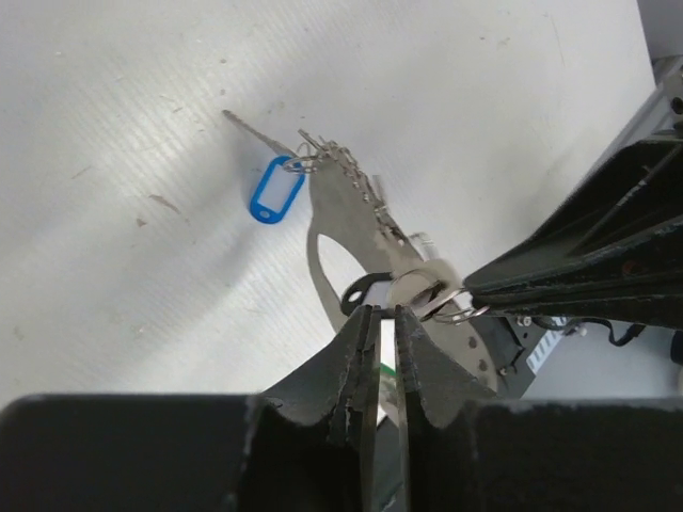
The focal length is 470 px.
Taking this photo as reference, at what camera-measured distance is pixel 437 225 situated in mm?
369

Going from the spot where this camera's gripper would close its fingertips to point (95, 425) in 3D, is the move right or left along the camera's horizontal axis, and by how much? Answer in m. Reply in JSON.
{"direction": "left", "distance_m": 0.032}

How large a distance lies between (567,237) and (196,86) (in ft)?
0.706

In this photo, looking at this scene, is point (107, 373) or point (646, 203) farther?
point (107, 373)

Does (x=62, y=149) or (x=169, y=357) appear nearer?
(x=62, y=149)

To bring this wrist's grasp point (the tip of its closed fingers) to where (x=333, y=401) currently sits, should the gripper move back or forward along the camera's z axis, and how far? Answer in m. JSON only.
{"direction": "back", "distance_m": 0.075}

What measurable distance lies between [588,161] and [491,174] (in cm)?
14.6

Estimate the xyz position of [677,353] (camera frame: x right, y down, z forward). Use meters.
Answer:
(0.494, 0.144, 0.628)

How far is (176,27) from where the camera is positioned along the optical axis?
0.848 feet

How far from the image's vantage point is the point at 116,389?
0.897 feet

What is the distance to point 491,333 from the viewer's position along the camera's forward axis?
423 mm

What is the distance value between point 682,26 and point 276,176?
0.535 metres

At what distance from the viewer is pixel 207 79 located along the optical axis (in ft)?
0.886

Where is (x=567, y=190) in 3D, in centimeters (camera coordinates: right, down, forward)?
(22.8, -6.6, 44.7)

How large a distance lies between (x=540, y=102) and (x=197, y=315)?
0.340m

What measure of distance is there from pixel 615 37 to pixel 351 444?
522 millimetres

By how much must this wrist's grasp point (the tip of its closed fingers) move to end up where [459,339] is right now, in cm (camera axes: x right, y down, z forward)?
(2.9, 1.1, 1.9)

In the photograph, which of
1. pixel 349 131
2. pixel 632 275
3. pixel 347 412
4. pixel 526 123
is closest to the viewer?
pixel 347 412

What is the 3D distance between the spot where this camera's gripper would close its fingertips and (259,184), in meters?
0.170

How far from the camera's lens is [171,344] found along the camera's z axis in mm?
283

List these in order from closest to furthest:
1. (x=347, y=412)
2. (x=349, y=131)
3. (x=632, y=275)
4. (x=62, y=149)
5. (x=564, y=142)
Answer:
(x=347, y=412), (x=632, y=275), (x=62, y=149), (x=349, y=131), (x=564, y=142)

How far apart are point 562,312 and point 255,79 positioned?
0.223 metres

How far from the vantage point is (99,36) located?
243mm

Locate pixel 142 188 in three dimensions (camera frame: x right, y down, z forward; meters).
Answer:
(-0.107, -0.037, 0.264)

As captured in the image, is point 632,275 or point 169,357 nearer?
point 632,275

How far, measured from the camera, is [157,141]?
0.263 meters

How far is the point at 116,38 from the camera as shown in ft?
0.809
